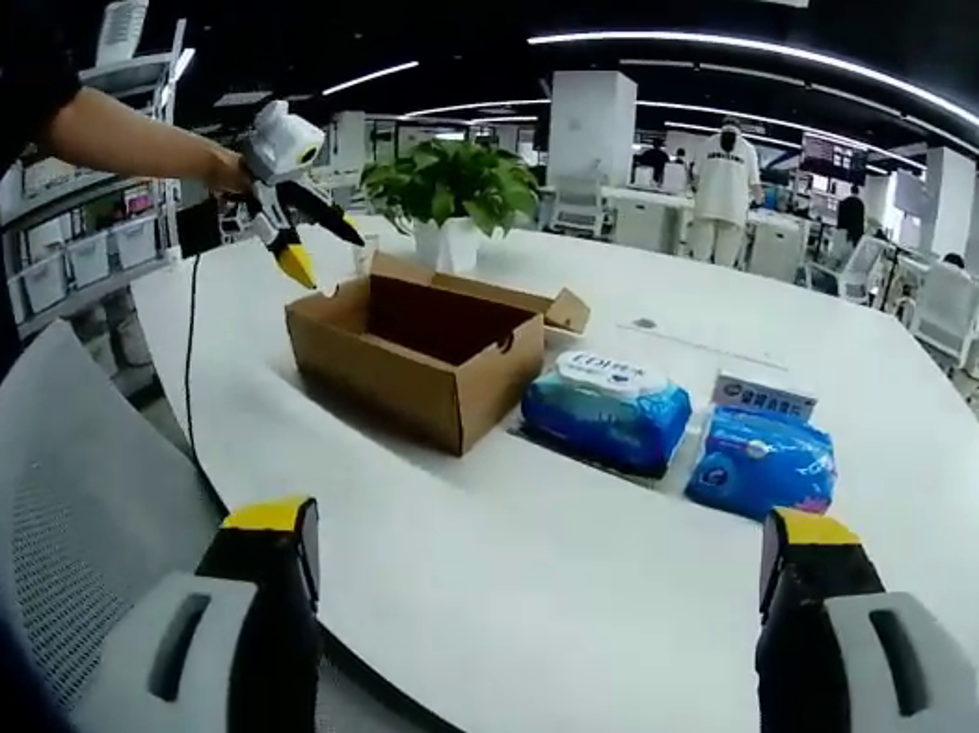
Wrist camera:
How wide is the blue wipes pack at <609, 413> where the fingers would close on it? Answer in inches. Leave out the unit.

3.9

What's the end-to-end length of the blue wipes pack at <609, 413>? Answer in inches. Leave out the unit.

5.8

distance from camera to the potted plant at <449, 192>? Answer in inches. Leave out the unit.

28.3

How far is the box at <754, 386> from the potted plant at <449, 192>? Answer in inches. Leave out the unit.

24.6

